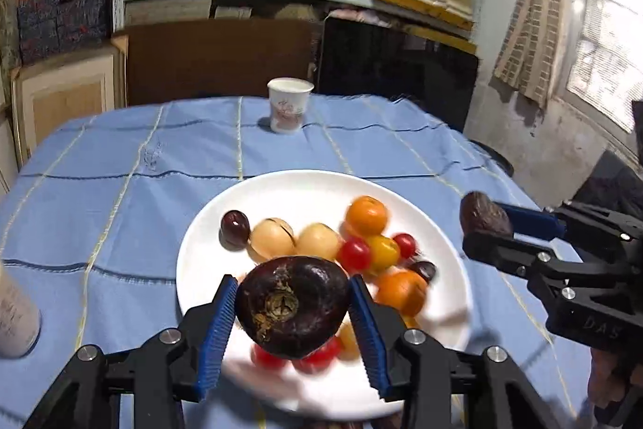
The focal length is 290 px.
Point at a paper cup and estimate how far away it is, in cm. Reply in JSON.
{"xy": [289, 106], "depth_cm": 44.1}
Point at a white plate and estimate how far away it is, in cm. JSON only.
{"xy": [296, 183], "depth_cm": 32.0}
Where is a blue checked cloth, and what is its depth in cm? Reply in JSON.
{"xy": [132, 206], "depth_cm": 30.2}
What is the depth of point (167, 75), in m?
1.07
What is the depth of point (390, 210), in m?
0.31
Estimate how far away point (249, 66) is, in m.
1.15
